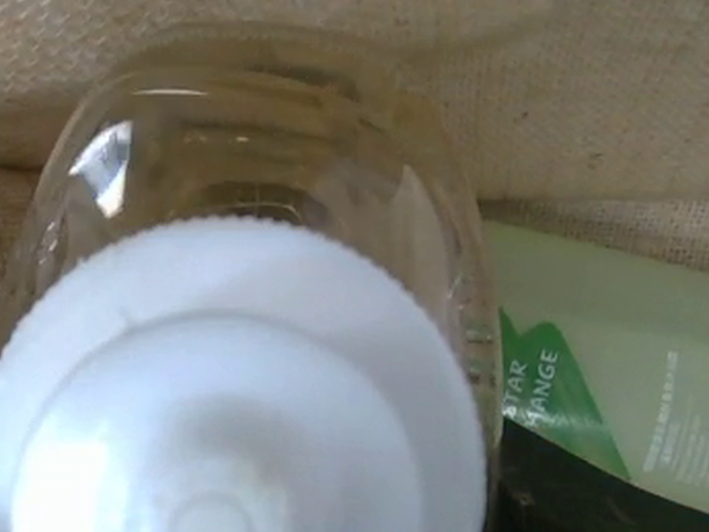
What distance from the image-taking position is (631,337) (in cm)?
21.6

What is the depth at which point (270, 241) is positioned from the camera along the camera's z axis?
7.0 centimetres

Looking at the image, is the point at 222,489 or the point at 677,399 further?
the point at 677,399

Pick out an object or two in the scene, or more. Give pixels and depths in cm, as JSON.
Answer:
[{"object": "amber white-capped bottle", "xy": [233, 465], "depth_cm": 6.6}]

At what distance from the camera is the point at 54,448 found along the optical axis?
0.214 feet

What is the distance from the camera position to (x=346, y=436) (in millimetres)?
70

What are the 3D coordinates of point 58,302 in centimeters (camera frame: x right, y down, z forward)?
(-2.6, 0.3, 6.7)

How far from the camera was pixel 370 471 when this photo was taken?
7.0 cm

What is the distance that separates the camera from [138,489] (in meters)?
0.07

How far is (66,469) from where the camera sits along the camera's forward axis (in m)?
0.07

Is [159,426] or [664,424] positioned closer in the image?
[159,426]

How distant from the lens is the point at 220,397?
0.07m

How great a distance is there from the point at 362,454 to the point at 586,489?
0.04 meters

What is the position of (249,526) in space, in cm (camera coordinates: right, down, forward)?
(-0.9, 2.1, 6.5)

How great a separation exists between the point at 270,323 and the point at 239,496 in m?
0.01

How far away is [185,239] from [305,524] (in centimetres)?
2.6
